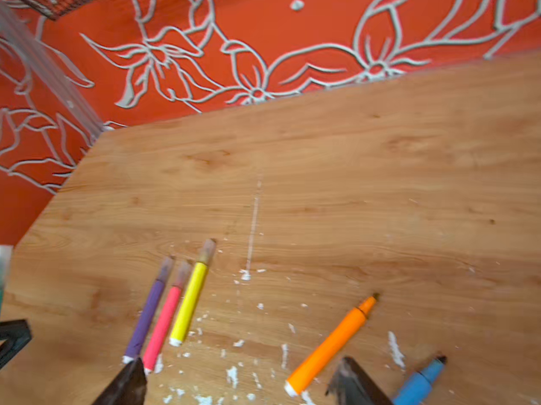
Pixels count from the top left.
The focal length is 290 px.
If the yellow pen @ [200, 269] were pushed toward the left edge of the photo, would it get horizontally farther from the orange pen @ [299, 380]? Yes.
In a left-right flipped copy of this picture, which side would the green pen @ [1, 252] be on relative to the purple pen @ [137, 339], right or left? Right.
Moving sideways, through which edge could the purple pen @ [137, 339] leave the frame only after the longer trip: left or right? Right.
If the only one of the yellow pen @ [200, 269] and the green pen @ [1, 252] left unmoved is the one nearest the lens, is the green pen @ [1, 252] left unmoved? Yes.
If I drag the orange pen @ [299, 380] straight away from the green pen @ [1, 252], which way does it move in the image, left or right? Right.
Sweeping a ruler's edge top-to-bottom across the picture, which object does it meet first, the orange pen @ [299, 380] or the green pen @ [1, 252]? The green pen.
